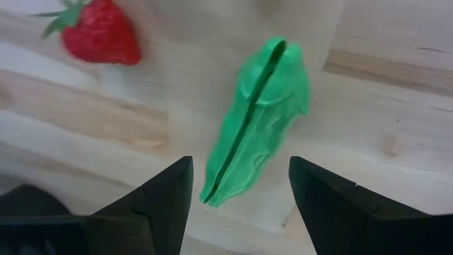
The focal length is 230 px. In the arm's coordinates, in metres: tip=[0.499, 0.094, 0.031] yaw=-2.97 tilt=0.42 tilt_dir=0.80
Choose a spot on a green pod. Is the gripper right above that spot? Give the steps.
Green pod: pixel (256, 147)
Spot straight below the gripper: (249, 164)
Gap right in the picture ≈ 0.003 m
Gap up in the picture ≈ 0.011 m
Picture right, in the arm's axes = (cos(yaw), sin(yaw)) = (cos(-2.97), sin(-2.97)) = (-0.985, -0.171)
Picture up, in the arm's axes = (-sin(yaw), cos(yaw)) = (0.171, -0.985)
Move = gap right × picture right + gap up × picture up = 0.003 × (-0.985, -0.171) + 0.011 × (0.171, -0.985) = (-0.001, -0.011) m
New position = tip + move = (0.499, 0.094) + (-0.001, -0.011) = (0.498, 0.083) m
Distance to move = √((-0.001)² + (-0.011)²) = 0.011 m
Lined up (within 0.02 m)? 0.011 < 0.02, so yes
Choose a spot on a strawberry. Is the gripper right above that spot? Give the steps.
Strawberry: pixel (99, 35)
Spot straight below the gripper: (249, 164)
Gap right in the picture ≈ -0.075 m
Gap up in the picture ≈ 0.053 m
Picture right, in the arm's axes = (cos(yaw), sin(yaw)) = (cos(-2.97), sin(-2.97)) = (-0.985, -0.171)
Picture up, in the arm's axes = (-sin(yaw), cos(yaw)) = (0.171, -0.985)
Move = gap right × picture right + gap up × picture up = -0.075 × (-0.985, -0.171) + 0.053 × (0.171, -0.985) = (0.083, -0.039) m
New position = tip + move = (0.499, 0.094) + (0.083, -0.039) = (0.582, 0.055) m
Distance to move = √(0.083² + (-0.039)²) = 0.092 m
Lined up (within 0.02 m)? 0.092 ≥ 0.02, so no
